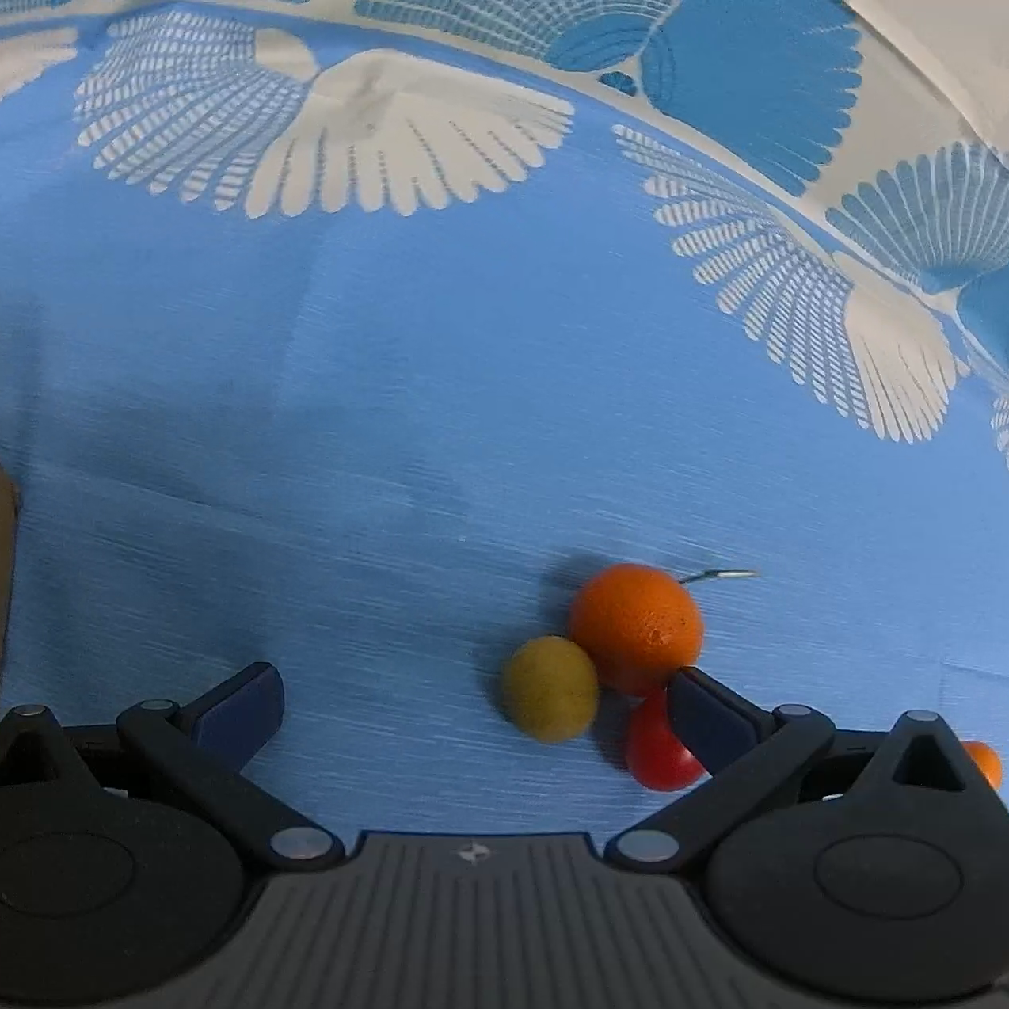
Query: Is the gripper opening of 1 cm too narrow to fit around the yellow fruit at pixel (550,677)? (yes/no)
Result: yes
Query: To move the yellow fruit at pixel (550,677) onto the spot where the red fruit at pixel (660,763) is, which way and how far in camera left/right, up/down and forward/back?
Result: right 3.1 cm, then down 2.5 cm, then back 0.3 cm
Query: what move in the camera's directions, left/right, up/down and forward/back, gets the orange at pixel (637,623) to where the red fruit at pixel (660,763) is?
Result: right 0.7 cm, then down 3.9 cm, then back 0.5 cm
